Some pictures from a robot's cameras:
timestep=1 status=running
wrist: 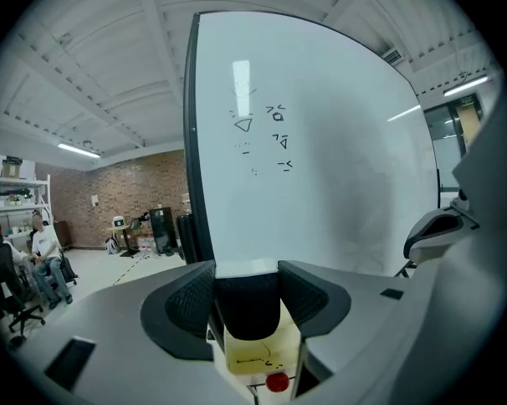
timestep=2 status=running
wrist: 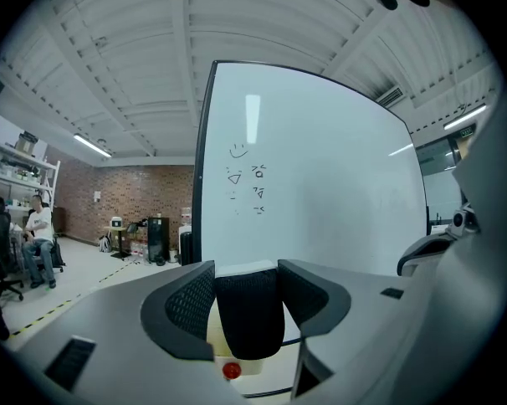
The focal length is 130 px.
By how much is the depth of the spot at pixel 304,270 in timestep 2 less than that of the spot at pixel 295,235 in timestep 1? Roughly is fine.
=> 4 in
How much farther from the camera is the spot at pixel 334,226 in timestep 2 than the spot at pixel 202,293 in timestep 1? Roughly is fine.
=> 8 in
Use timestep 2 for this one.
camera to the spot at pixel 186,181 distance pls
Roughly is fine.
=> 122 in
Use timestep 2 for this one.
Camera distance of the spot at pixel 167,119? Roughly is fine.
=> 73 in
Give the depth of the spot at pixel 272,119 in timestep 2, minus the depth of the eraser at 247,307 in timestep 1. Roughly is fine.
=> 8 in
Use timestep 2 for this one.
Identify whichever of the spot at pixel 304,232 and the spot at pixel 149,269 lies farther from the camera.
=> The spot at pixel 149,269
